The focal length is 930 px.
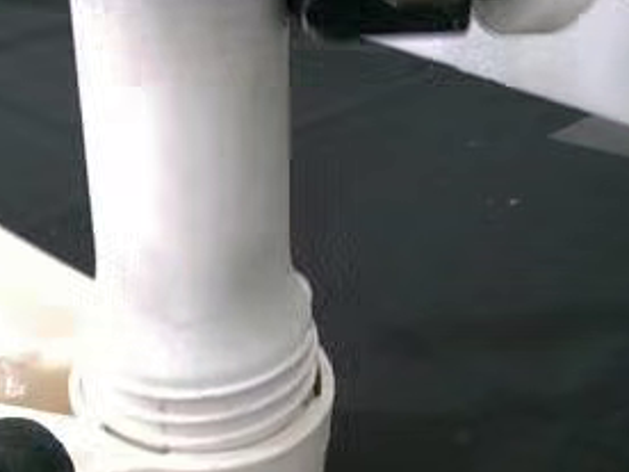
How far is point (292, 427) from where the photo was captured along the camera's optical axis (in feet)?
0.58

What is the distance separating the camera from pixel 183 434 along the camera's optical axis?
168 mm

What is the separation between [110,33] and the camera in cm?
14.0

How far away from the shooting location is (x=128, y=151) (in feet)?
0.49

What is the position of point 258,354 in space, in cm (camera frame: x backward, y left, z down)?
(-16.9, 1.0, 2.2)

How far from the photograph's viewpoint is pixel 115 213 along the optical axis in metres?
0.16

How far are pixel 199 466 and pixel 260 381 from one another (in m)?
0.02

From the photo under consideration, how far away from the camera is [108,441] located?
0.552 feet

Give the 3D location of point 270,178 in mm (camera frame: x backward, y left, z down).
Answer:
(-160, 8, -9)

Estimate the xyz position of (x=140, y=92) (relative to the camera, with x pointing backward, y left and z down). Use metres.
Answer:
(-0.144, 0.027, -0.021)

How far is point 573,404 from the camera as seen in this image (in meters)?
0.25

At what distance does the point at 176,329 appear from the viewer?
0.542 ft

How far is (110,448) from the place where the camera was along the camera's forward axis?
6.59 inches
